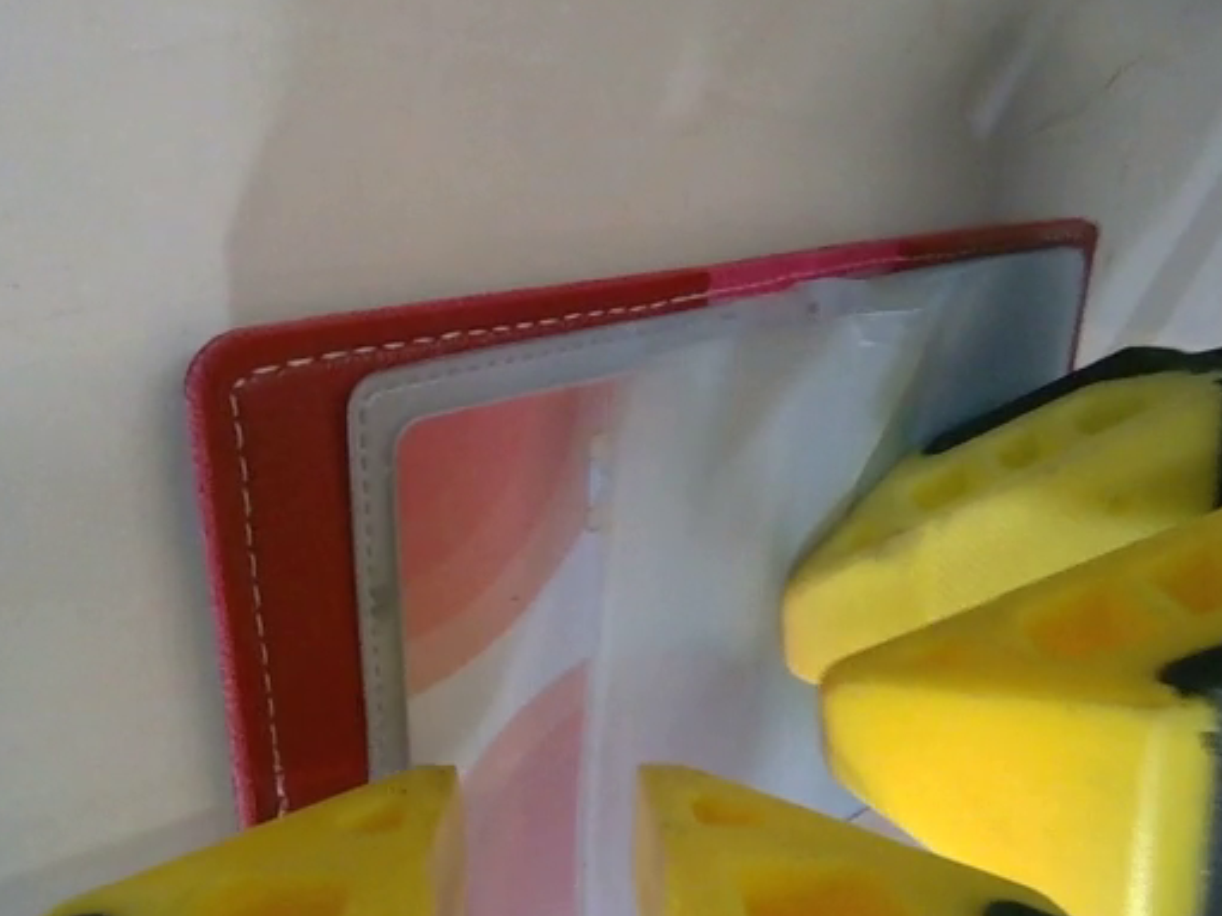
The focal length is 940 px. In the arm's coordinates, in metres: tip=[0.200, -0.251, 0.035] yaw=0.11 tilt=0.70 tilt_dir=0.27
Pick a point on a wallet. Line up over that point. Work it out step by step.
Wallet: at (508, 522)
Spot straight below the gripper: (452, 735)
Error right in the image ≈ 0.008 m
Error up in the image ≈ 0.024 m
Image right, in the arm's axes = (cos(yaw), sin(yaw)) = (cos(0.11), sin(0.11)) = (0.994, 0.110)
Image up, in the arm's axes = (-sin(yaw), cos(yaw)) = (-0.110, 0.994)
Move = error right * image right + error up * image up = 0.008 * (0.994, 0.110) + 0.024 * (-0.110, 0.994) = (0.005, 0.025) m
Target = tip + move = (0.200, -0.251) + (0.005, 0.025) = (0.205, -0.226) m
Distance to move = sqrt(0.005^2 + 0.025^2) = 0.025 m
Lined up to begin with (within 0.02 m)? 0.025 >= 0.02, so no
